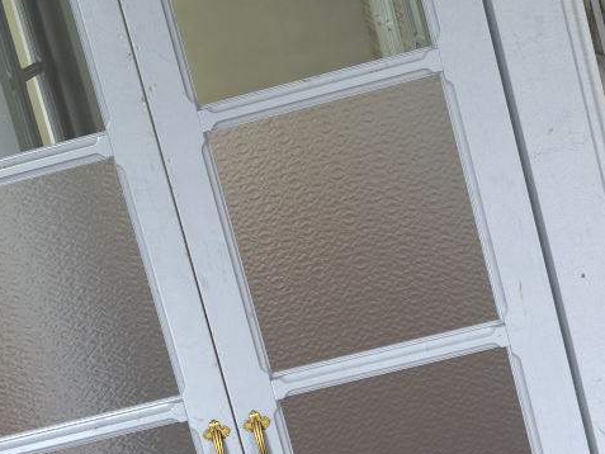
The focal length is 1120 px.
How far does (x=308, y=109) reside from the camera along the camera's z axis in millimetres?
1679

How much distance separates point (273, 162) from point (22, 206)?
39 cm

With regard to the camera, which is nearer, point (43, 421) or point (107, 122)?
point (107, 122)

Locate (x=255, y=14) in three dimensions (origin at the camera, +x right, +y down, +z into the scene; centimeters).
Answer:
(-7, -31, 164)

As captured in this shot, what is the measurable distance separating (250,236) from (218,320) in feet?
0.45

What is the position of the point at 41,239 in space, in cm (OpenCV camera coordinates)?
(-40, 2, 171)

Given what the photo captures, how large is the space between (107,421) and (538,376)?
0.66 m

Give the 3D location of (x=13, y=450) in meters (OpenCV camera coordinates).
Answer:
(-0.45, 0.35, 1.77)

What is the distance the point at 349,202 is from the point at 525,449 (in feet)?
1.56

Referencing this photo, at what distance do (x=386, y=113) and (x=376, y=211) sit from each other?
0.15 metres

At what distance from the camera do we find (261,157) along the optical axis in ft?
5.56

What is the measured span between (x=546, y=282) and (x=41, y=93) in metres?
0.81

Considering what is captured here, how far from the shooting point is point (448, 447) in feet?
5.97

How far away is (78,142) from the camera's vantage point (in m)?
1.67

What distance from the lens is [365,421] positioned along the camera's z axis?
180 centimetres

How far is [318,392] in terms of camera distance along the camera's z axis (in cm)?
179

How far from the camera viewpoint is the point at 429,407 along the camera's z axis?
180cm

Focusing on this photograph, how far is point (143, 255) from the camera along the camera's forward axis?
1716 mm

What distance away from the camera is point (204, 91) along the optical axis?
1.67 meters

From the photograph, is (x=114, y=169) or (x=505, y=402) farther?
(x=505, y=402)
